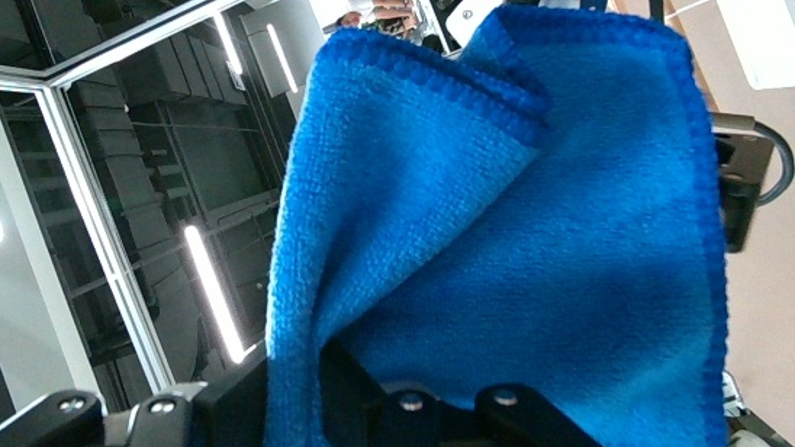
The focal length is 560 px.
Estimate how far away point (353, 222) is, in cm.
14.7
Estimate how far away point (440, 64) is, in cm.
14.2
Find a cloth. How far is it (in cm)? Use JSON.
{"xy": [553, 235], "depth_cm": 15.0}
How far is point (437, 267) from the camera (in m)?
0.154
